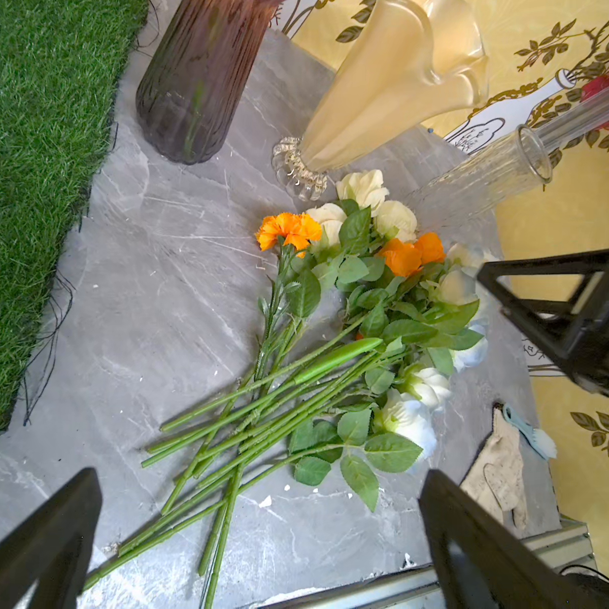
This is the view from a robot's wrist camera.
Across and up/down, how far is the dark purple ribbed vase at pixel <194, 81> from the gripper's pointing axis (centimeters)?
left: 5.5 centimeters, then up: 11.1 centimeters
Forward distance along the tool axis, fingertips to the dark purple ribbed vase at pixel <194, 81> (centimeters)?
29.3 centimeters
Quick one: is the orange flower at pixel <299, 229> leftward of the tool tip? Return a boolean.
false
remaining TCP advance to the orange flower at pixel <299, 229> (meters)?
0.314 meters
